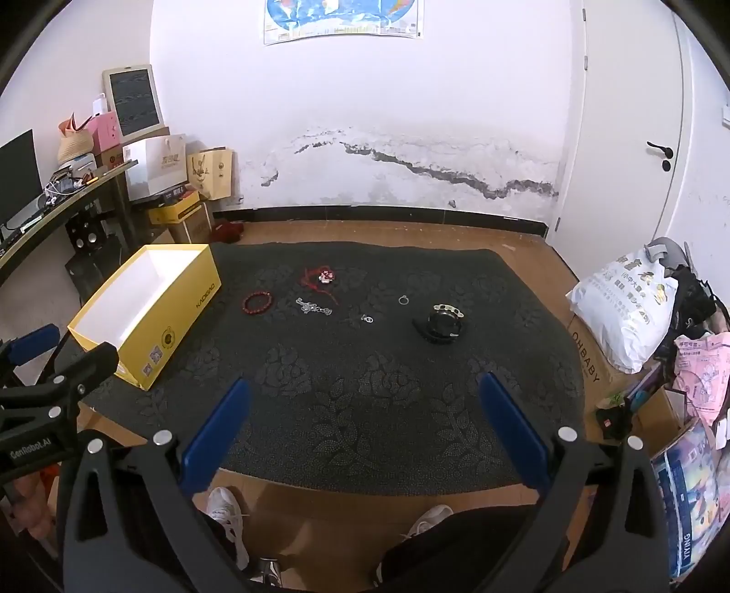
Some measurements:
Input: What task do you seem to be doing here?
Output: Picking up small accessories and putting them into the open box.
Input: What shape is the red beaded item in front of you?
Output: A round ring
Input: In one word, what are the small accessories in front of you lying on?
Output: Mat
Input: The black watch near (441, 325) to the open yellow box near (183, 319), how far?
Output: ~18.9 inches
